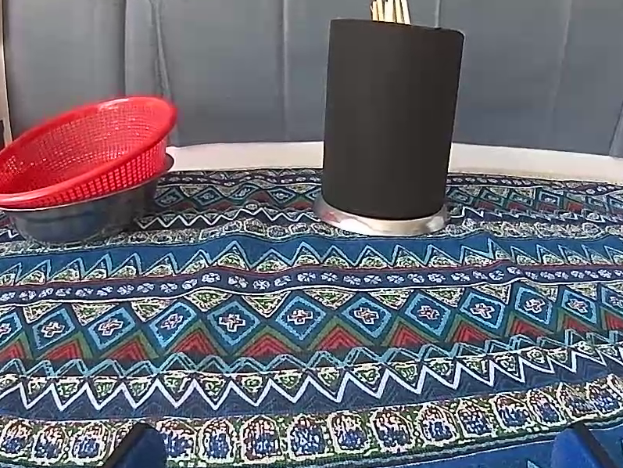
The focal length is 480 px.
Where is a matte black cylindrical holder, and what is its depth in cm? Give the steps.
Pixel: (390, 135)
Opposite edges: (325, 108), (455, 117)
Size in pixels = √((455 - 325)² + (117 - 108)²) = 130 px
Actual size ≈ 10.2 cm
Distance = focal length × actual size / size in pixels = 480 × 10.2 / 130 = 37.7 cm
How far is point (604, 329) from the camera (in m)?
0.275
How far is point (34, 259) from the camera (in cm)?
30.7
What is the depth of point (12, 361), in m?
0.208
